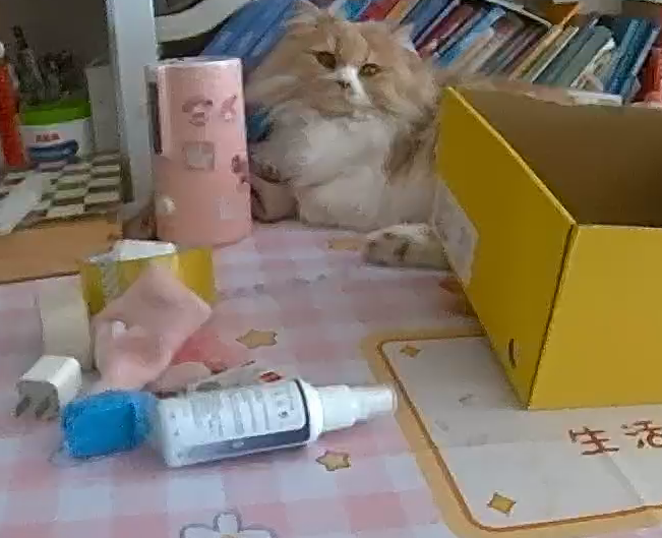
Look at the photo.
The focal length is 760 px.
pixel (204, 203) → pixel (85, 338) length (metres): 0.232
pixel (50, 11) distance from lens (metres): 0.978
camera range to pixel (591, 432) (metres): 0.395
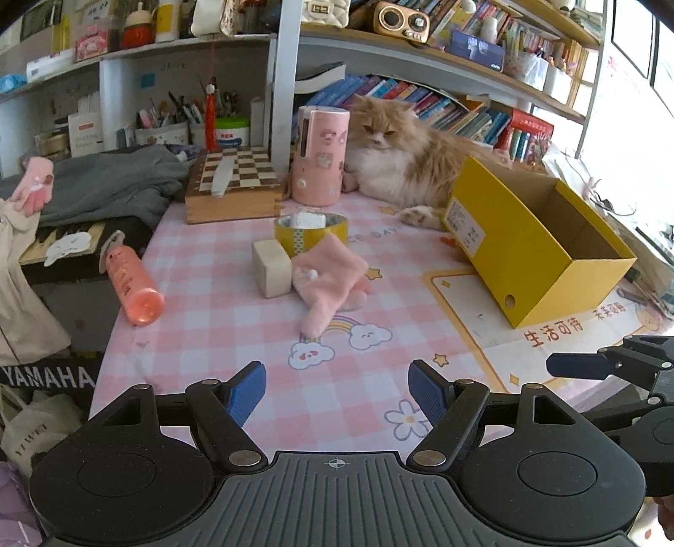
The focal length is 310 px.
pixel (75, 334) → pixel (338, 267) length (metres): 1.076
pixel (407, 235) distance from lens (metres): 0.476
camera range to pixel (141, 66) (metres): 0.583
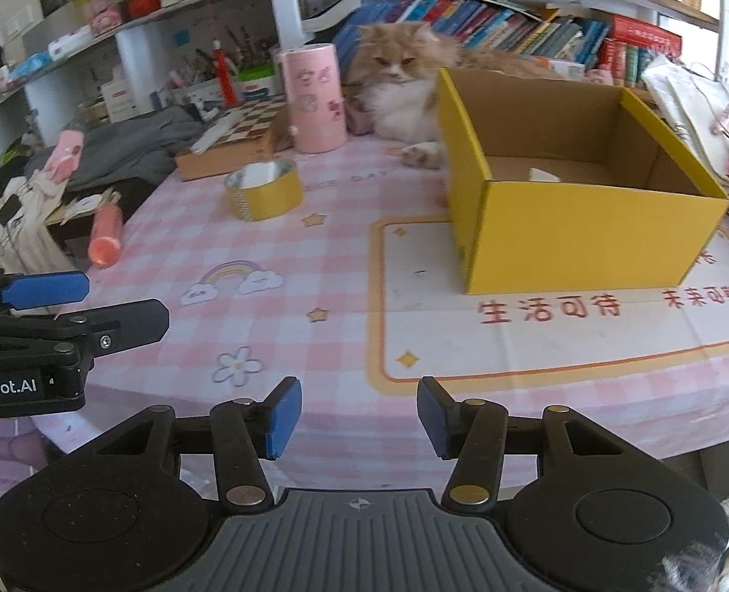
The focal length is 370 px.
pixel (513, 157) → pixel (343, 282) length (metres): 0.276
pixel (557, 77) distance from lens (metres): 0.448
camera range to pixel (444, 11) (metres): 0.578
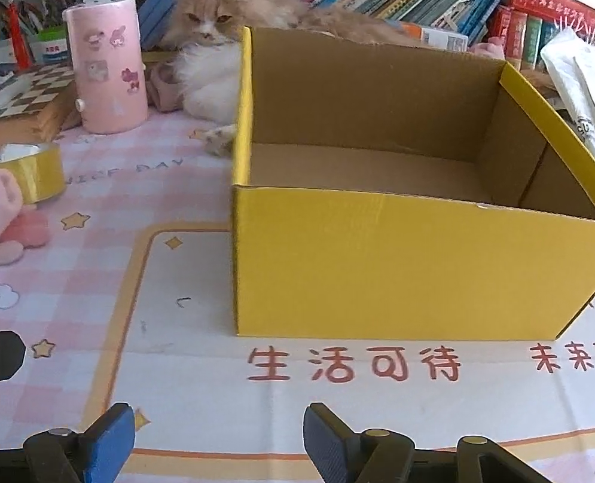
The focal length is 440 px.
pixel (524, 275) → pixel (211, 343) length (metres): 0.192
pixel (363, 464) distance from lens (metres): 0.085
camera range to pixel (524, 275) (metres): 0.237
